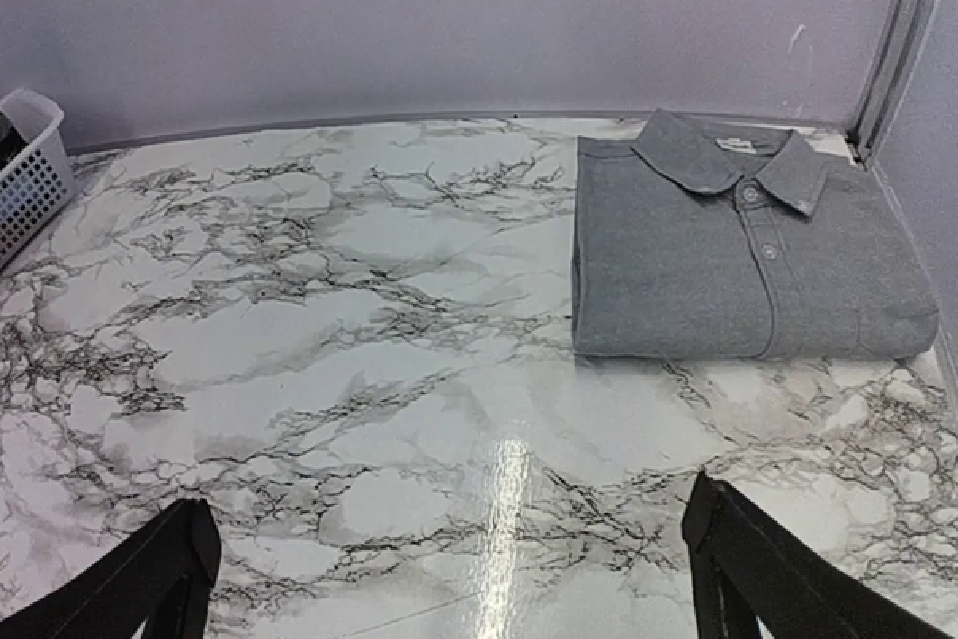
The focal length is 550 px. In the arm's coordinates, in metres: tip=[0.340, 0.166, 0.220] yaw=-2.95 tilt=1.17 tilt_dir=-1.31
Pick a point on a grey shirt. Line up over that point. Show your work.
Grey shirt: at (730, 242)
Going straight down, the gripper lands at: (503, 608)
Offset right in the picture: about 0.174 m
Offset up in the picture: about 0.206 m
Picture right, in the arm's axes = (cos(yaw), sin(yaw)) = (cos(-2.95), sin(-2.95)) = (-0.982, -0.190)
Picture up, in the arm's axes = (-sin(yaw), cos(yaw)) = (0.190, -0.982)
Move = offset right * picture right + offset up * picture up = 0.174 * (-0.982, -0.190) + 0.206 * (0.190, -0.982) = (-0.132, -0.235) m
Target = tip + move = (0.340, 0.166) + (-0.132, -0.235) = (0.208, -0.069) m
Distance to move = sqrt((-0.132)^2 + (-0.235)^2) = 0.270 m
Lined up before the move (within 0.02 m)? 0.270 >= 0.02, so no
